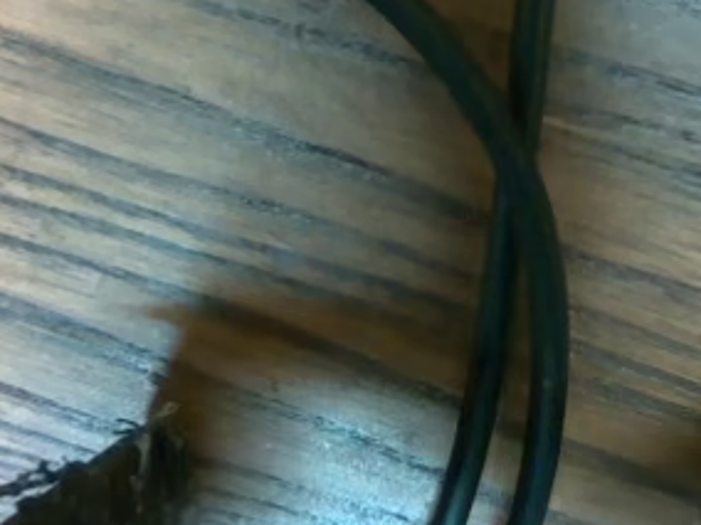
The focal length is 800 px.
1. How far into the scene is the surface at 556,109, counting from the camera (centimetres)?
8.5 cm
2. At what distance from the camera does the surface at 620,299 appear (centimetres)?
9.1 cm
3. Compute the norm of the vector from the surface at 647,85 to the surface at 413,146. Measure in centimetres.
2.7 cm
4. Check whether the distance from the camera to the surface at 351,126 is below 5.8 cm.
nope
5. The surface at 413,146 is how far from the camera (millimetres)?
89 mm
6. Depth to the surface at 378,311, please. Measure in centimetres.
9.5 cm
